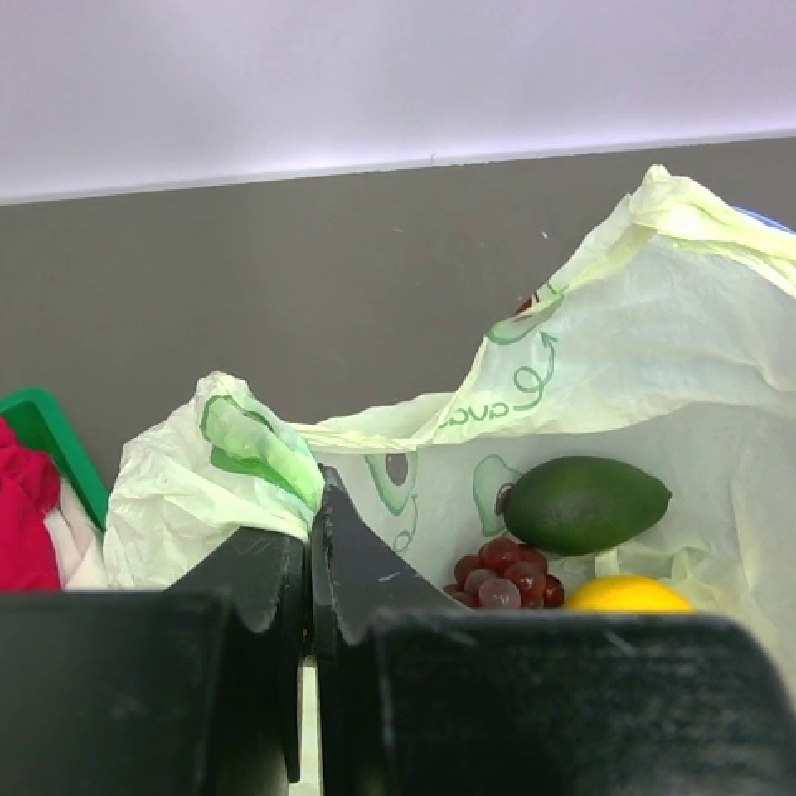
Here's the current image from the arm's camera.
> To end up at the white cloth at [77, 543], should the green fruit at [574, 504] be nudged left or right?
left
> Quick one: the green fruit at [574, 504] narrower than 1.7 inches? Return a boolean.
false
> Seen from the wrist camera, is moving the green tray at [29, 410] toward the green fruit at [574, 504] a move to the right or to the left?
right
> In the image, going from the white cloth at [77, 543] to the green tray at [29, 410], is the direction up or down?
up
